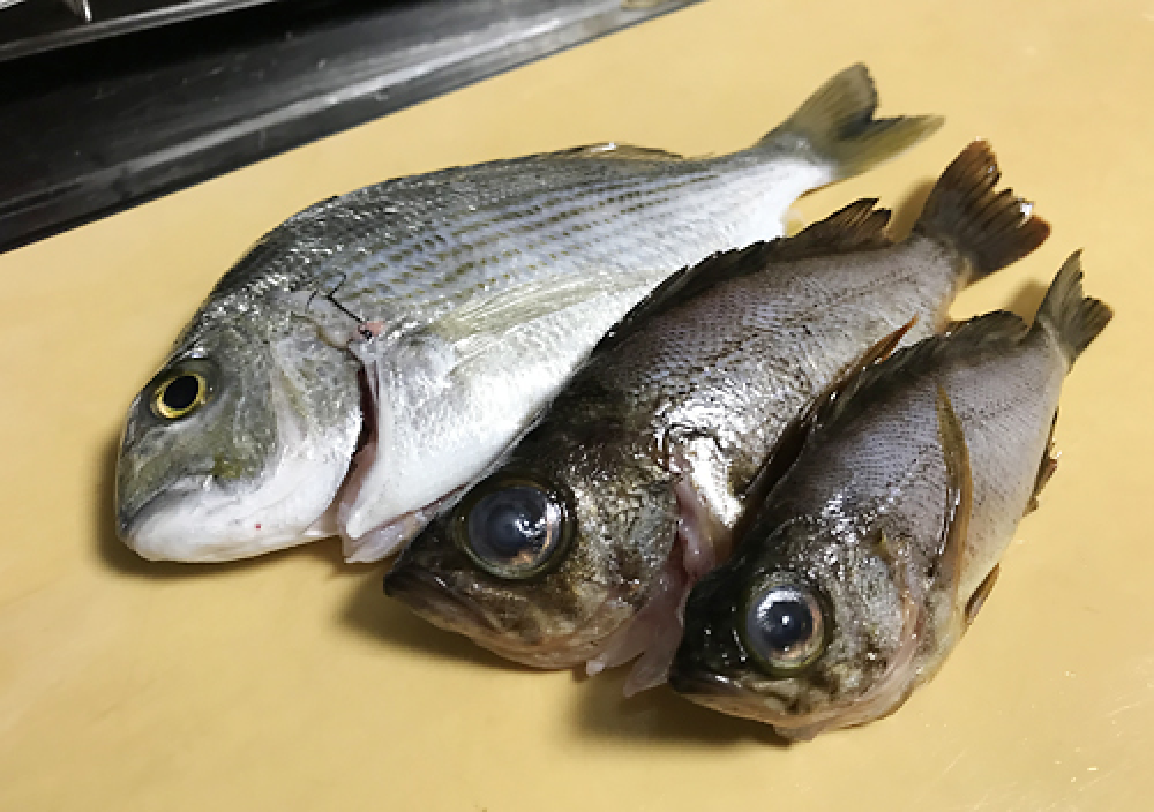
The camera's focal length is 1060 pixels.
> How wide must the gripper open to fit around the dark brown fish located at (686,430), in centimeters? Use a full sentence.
To fit around the dark brown fish located at (686,430), the fingers should spread 5.9 centimeters.
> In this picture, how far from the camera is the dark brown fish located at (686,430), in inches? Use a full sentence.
Along the camera's viewing axis, the dark brown fish located at (686,430) is 11.7 inches out.
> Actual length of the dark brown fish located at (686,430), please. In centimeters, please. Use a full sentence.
Along its longest axis, the dark brown fish located at (686,430) measures 20.0 centimeters.
